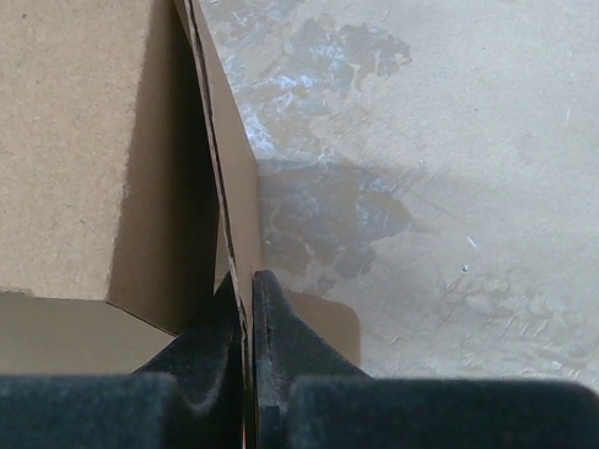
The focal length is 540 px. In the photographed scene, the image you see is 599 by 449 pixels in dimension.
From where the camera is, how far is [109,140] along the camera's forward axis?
78 mm

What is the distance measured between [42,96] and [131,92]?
0.014 metres

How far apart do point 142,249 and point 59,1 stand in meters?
0.043

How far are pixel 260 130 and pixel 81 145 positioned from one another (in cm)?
19.8

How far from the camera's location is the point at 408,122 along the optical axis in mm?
271

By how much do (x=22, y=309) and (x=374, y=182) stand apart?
18.8 centimetres

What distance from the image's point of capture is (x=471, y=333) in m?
0.258

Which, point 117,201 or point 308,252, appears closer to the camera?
point 117,201

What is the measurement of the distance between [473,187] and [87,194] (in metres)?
0.223

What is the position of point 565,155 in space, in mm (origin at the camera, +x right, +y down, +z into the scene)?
(127, -33, 266)

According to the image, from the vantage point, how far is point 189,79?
0.108 m

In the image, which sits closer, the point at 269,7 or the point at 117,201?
the point at 117,201

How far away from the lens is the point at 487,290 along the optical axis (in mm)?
260

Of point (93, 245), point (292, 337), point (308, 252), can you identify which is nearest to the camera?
point (93, 245)

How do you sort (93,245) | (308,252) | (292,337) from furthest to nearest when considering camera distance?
(308,252), (292,337), (93,245)

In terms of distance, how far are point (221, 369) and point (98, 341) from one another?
0.654 ft

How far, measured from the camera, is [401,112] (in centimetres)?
27.1

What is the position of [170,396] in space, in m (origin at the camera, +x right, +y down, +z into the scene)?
(-0.009, 0.012, 0.035)

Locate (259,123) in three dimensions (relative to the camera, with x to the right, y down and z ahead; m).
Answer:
(-0.021, -0.052, 0.273)

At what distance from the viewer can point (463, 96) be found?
0.890 feet

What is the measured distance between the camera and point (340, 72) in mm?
275

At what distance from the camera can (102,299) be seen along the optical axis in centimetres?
7.1

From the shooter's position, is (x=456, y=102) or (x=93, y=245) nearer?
(x=93, y=245)
